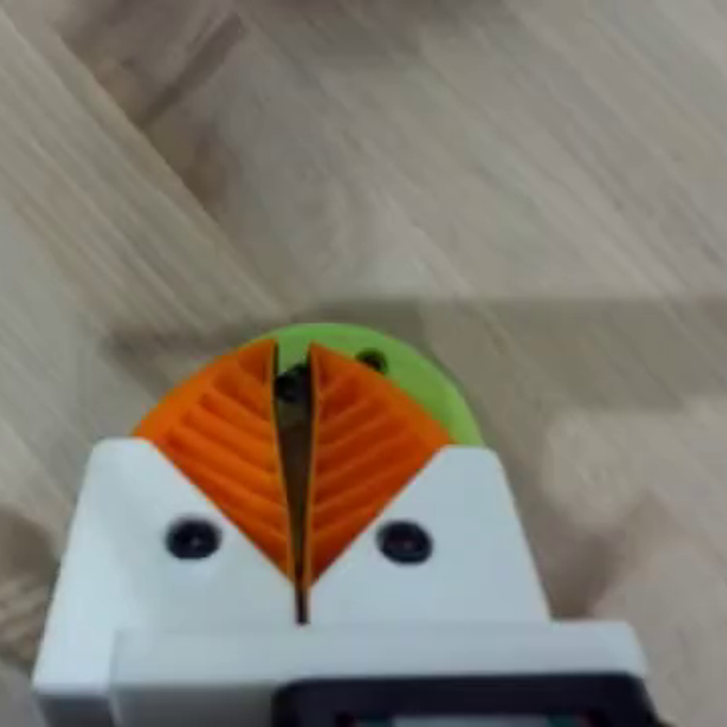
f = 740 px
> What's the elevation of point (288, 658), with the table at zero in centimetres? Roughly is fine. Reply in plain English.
It's 14 cm up.
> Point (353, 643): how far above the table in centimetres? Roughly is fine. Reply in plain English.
Its height is 14 cm.
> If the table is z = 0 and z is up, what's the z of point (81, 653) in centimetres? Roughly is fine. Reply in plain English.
Its height is 13 cm.
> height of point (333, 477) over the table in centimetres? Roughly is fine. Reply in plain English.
It's 9 cm up.
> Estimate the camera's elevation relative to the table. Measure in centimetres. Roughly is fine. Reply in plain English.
It's 22 cm up.
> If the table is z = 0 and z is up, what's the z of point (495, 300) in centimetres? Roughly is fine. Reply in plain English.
It's 0 cm up.
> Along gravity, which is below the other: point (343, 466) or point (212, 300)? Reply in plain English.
Point (212, 300) is lower.
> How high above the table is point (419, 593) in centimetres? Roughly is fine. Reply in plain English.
Its height is 12 cm.
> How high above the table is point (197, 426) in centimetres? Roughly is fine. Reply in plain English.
Its height is 8 cm.
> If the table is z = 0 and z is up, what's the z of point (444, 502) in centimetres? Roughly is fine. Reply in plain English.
It's 10 cm up.
